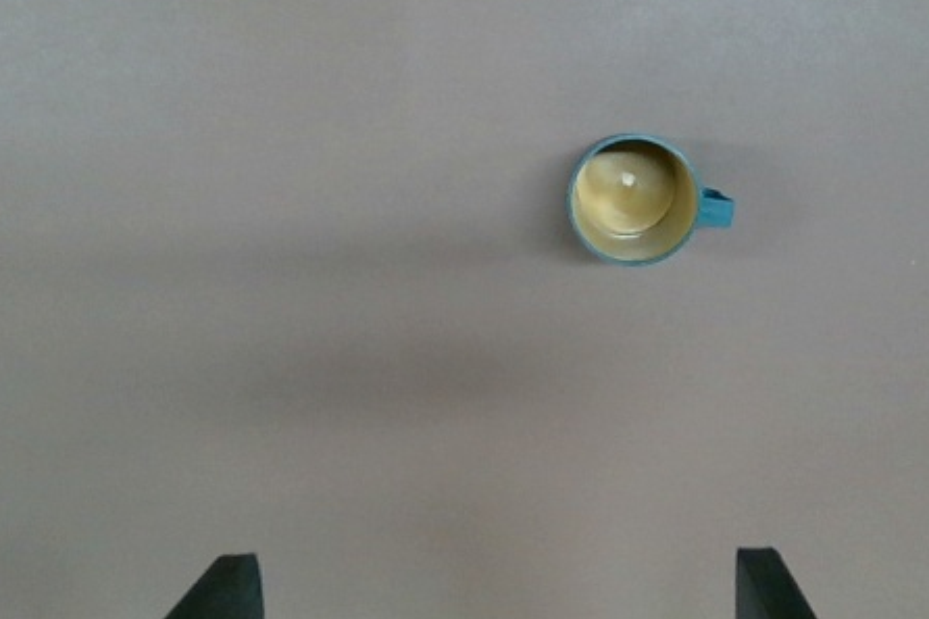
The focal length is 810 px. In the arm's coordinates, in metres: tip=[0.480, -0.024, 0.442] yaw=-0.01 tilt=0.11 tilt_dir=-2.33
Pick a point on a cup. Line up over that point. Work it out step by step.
Cup: pixel (638, 201)
Spot straight below the gripper: (575, 236)
Gap right in the image ≈ 0.046 m
Gap up in the image ≈ 0.027 m
Image right, in the arm's axes = (cos(yaw), sin(yaw)) = (cos(-0.01), sin(-0.01)) = (1.000, -0.010)
Image up, in the arm's axes = (-sin(yaw), cos(yaw)) = (0.010, 1.000)
Move = gap right × image right + gap up × image up = 0.046 × (1.000, -0.010) + 0.027 × (0.010, 1.000) = (0.046, 0.027) m
Goal = tip + move = (0.480, -0.024) + (0.046, 0.027) = (0.526, 0.003) m
Distance to move = √(0.046² + 0.027²) = 0.053 m
Already lined up (within 0.02 m)? 0.053 ≥ 0.02, so no
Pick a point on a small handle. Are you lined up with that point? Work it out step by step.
Small handle: pixel (717, 207)
Spot straight below the gripper: (575, 236)
Gap right in the image ≈ 0.099 m
Gap up in the image ≈ 0.026 m
Image right, in the arm's axes = (cos(yaw), sin(yaw)) = (cos(-0.01), sin(-0.01)) = (1.000, -0.010)
Image up, in the arm's axes = (-sin(yaw), cos(yaw)) = (0.010, 1.000)
Move = gap right × image right + gap up × image up = 0.099 × (1.000, -0.010) + 0.026 × (0.010, 1.000) = (0.099, 0.025) m
Goal = tip + move = (0.480, -0.024) + (0.099, 0.025) = (0.579, 0.001) m
Distance to move = √(0.099² + 0.025²) = 0.102 m
Lined up (within 0.02 m)? 0.102 ≥ 0.02, so no
